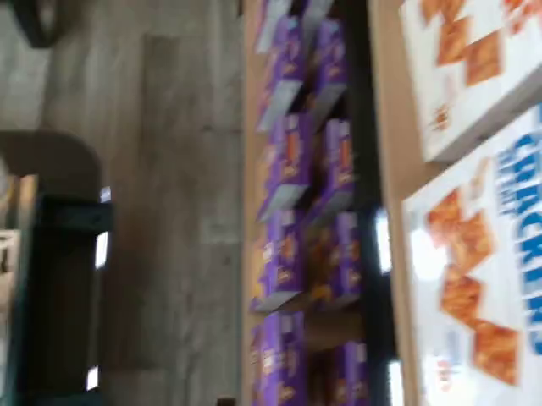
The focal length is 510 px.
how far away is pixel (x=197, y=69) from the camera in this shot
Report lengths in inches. Close to 48.0 in.
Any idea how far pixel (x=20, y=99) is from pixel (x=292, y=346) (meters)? Straight line: 0.790 m.
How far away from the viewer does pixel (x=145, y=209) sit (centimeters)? 107.6 cm.
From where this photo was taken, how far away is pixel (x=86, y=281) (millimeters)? 683 mm, roughly.
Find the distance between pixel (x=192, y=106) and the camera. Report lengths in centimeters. Roughly 118.3 cm from the viewpoint.
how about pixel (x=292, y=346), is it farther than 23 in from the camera Yep
